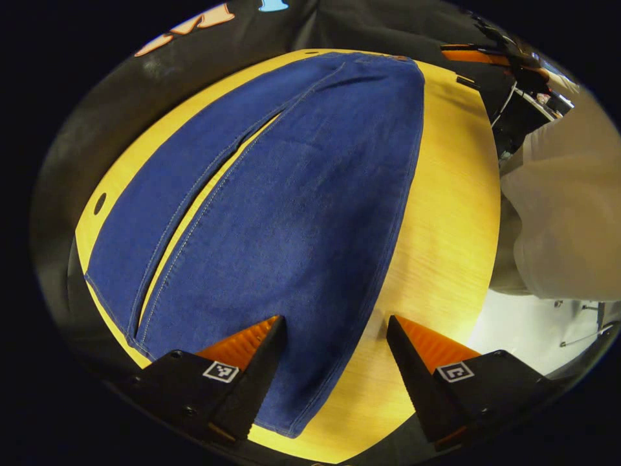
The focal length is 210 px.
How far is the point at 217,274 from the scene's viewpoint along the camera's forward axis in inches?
6.70

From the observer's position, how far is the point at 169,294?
16.7cm

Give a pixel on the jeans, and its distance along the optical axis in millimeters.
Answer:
[285,207], 187 millimeters

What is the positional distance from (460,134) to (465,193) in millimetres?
127

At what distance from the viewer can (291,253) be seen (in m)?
0.170

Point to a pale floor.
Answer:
(524, 330)

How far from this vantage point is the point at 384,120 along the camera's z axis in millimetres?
221

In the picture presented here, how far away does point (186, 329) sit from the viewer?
15.2cm

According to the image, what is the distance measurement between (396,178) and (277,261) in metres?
0.143

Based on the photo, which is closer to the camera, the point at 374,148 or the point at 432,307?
the point at 432,307

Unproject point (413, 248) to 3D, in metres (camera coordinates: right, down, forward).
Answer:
(0.087, 0.015, 0.160)

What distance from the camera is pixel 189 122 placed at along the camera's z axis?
0.937ft

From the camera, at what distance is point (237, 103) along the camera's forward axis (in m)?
0.284

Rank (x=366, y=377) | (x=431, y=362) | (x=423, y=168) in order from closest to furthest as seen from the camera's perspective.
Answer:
(x=431, y=362), (x=366, y=377), (x=423, y=168)

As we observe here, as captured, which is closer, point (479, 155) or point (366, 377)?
point (366, 377)

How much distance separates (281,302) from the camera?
6.14 inches

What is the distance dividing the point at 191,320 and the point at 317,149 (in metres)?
0.235

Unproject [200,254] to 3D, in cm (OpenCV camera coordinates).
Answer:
(-10.7, 2.2, 18.0)

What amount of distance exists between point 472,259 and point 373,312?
11.1cm
